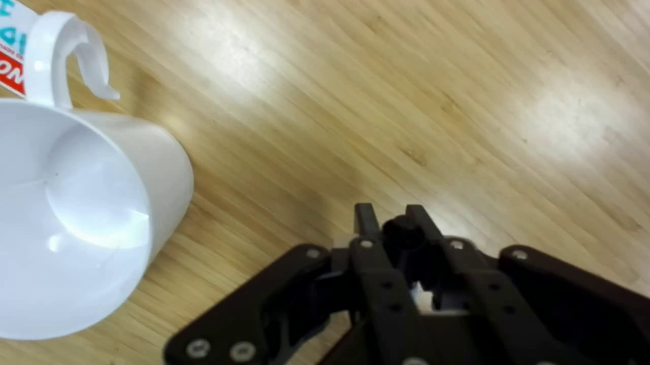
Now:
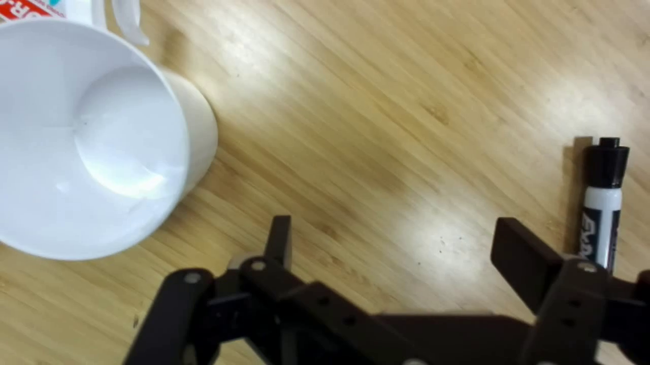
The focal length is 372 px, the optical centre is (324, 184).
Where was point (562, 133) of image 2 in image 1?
[538, 172]
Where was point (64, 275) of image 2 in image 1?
hidden
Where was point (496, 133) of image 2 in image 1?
[473, 173]
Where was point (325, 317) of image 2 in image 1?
on the gripper
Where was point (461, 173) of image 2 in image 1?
[439, 213]
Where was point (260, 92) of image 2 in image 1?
[235, 136]
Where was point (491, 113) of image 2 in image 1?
[467, 154]
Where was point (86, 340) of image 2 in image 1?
out of view
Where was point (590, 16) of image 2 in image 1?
[564, 59]
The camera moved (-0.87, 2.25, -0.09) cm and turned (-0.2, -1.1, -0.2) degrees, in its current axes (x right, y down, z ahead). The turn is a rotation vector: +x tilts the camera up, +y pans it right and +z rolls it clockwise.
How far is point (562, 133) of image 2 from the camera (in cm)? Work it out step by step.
In image 1: (538, 172)
Lens distortion: small
Without the rotation = (538, 172) rotated by (0.2, 1.1, 0.2) degrees = (548, 171)
Disparity in y = 171 - 133 = 38 px
Pixels from centre = 171 - 184 = -13 px
Depth = (focal length * move down - pixels from centre * move ahead) / disparity = (372 * 2.25 - (-13) * (-0.09)) / 38 = (837 - 1.17) / 38 = 835.83 / 38 = 22.0 cm
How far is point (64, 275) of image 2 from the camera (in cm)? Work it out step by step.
In image 1: hidden, so can't triangulate
Estimated depth ≈ 20.0 cm
